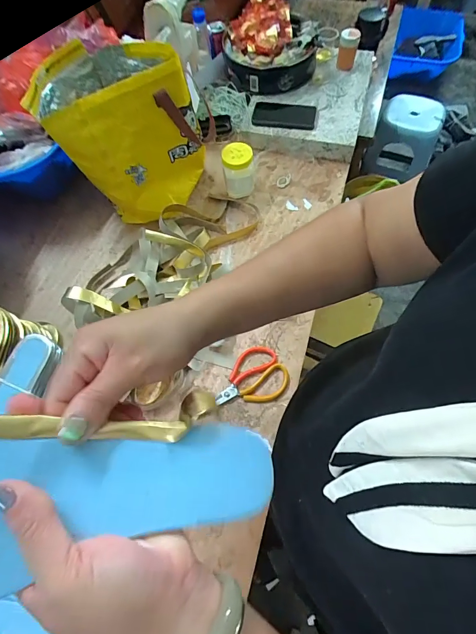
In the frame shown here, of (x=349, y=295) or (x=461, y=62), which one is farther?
(x=461, y=62)

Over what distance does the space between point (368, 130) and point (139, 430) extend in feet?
4.530

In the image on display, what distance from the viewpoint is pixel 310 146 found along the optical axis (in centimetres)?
88.5

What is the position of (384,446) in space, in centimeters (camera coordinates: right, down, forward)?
(7.1, 6.3, 17.0)

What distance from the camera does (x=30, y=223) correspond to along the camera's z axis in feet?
2.931

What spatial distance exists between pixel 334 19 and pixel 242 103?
0.955 metres

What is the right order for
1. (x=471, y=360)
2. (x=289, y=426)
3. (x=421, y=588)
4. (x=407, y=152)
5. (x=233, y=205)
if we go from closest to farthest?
1. (x=421, y=588)
2. (x=471, y=360)
3. (x=289, y=426)
4. (x=233, y=205)
5. (x=407, y=152)

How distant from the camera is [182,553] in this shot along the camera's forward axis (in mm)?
206

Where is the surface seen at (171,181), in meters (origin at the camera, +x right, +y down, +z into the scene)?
(-0.155, -0.316, 0.810)

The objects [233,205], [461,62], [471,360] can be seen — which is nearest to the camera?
[471,360]

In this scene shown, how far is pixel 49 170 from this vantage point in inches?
29.67

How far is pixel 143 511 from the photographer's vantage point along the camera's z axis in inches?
8.34

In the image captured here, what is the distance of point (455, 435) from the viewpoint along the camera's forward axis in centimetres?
14.5

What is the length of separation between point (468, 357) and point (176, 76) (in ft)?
2.352

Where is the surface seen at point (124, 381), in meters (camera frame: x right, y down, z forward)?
(-0.072, 0.041, 0.220)

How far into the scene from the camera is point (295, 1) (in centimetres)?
178.7

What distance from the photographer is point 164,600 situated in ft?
0.579

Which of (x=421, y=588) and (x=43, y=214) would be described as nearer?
(x=421, y=588)

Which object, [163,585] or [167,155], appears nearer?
[163,585]

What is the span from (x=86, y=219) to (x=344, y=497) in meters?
0.886

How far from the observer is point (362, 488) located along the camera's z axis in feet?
0.617

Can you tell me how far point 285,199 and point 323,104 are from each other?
302mm

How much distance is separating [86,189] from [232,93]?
51.1 centimetres
